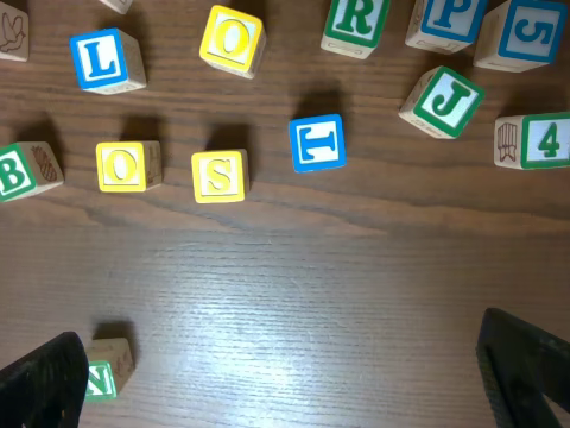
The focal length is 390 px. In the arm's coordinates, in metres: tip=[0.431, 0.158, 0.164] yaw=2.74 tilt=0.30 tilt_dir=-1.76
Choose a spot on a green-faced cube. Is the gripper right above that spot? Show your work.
Green-faced cube: at (20, 168)
Spot straight below the gripper: (286, 228)
Offset right in the image ≈ -0.164 m
Offset up in the image ≈ 0.041 m
Image right, in the arm's axes = (cos(yaw), sin(yaw)) = (cos(2.74), sin(2.74)) = (-0.920, 0.391)
Image up, in the arm's axes = (-sin(yaw), cos(yaw)) = (-0.391, -0.920)
Move = offset right × image right + offset up × image up = -0.164 × (-0.920, 0.391) + 0.041 × (-0.391, -0.920) = (0.135, -0.102) m
New position = tip + move = (0.431, 0.158) + (0.135, -0.102) = (0.566, 0.056) m
Distance to move = √(0.135² + (-0.102)²) = 0.169 m
Lined up (within 0.02 m)? 0.169 ≥ 0.02, so no
